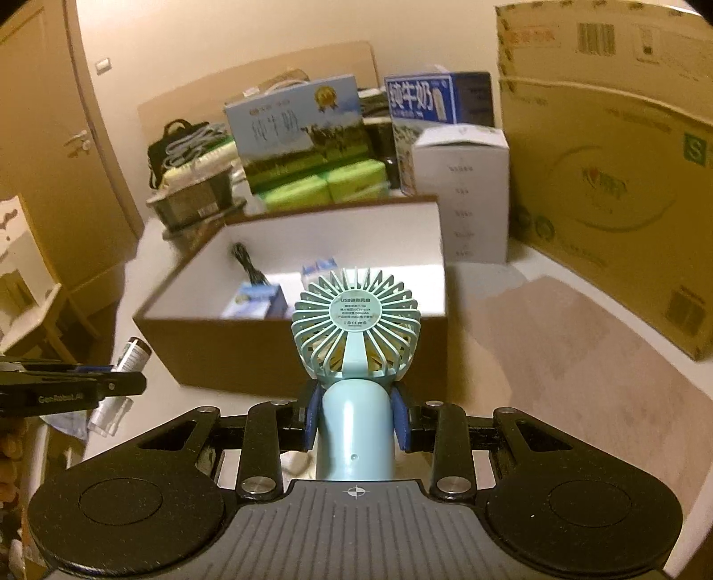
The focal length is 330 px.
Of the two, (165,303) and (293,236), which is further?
(293,236)

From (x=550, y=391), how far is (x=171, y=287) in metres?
0.47

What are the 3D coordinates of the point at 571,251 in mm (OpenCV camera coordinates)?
(322, -86, 415)

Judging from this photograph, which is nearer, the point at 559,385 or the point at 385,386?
the point at 385,386

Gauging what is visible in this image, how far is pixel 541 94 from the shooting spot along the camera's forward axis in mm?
331

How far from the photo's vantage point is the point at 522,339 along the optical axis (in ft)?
1.17

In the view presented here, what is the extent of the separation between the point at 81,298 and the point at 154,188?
0.88m

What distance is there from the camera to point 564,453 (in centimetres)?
6.0

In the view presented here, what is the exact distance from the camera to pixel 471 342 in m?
0.37

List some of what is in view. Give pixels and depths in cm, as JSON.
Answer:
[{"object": "box", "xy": [214, 353], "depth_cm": 32.6}, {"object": "light blue handheld fan", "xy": [355, 330], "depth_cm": 13.8}]

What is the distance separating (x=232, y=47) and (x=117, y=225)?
115.2cm

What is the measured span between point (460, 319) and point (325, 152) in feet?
1.54

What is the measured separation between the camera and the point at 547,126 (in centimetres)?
35.2

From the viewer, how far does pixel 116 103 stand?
1152mm

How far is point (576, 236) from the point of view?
0.40 m

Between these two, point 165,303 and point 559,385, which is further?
point 165,303

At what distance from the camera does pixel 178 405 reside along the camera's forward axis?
0.37 meters

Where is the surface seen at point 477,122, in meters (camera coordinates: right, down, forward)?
(0.210, -0.319, 0.481)
